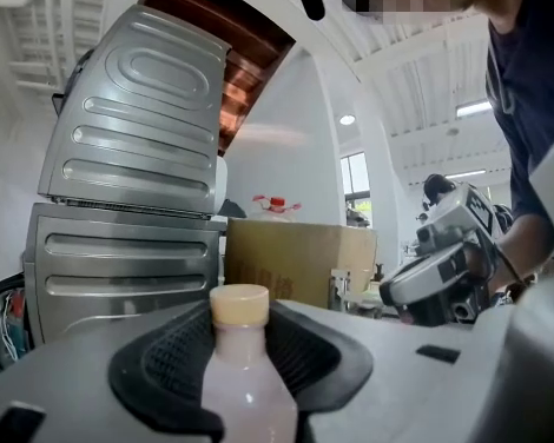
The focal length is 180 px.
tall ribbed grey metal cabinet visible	true
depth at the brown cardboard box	22.7 in
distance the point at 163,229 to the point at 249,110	62.7 in
